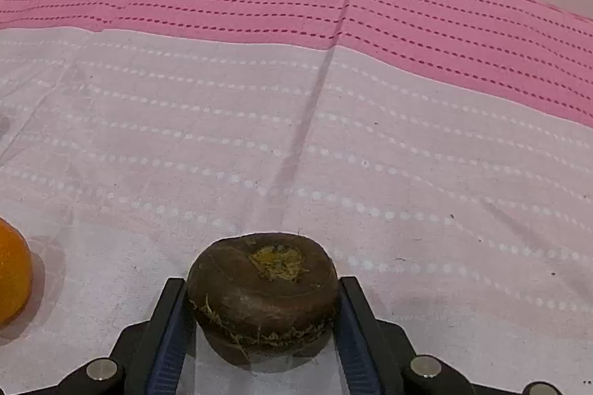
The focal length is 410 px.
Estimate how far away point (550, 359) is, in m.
0.104
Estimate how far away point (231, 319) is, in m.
0.097
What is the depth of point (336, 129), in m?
0.170
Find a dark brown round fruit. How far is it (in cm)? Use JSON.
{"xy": [266, 292], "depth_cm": 9.9}
